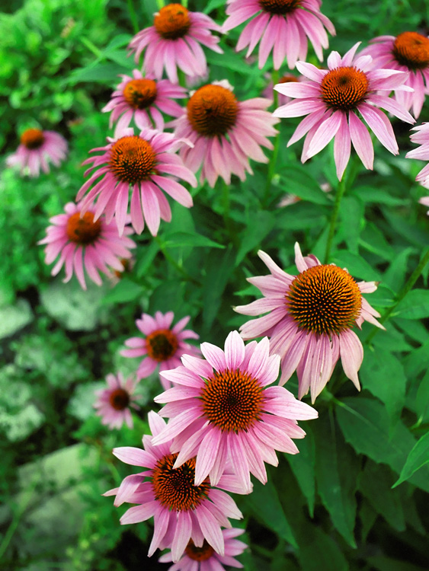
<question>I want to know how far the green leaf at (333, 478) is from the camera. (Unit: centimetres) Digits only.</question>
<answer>47.2</answer>
